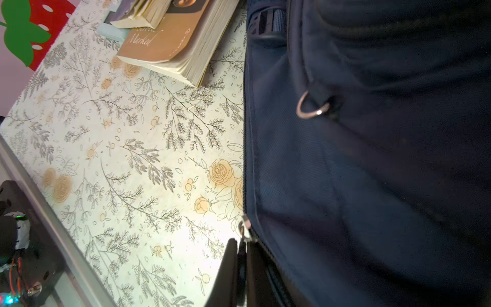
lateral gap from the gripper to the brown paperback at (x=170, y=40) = Left 77 millimetres
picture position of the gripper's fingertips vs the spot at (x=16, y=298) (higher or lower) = Higher
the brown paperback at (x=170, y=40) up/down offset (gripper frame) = Up 103 millimetres
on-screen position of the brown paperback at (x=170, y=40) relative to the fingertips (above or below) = Above
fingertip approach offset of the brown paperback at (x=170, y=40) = 159 millimetres
